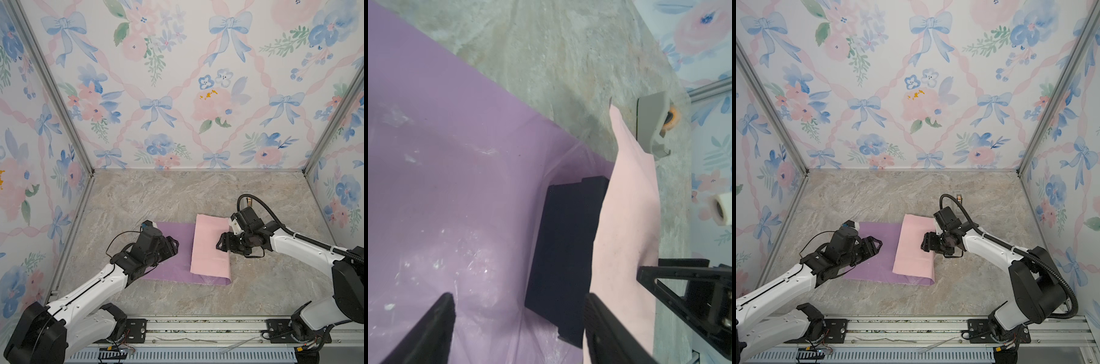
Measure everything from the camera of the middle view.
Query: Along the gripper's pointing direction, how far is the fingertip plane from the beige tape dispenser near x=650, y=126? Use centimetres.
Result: 32.5 cm
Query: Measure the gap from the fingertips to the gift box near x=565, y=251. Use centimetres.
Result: 10.8 cm
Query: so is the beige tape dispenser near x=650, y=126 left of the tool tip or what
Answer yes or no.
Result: no
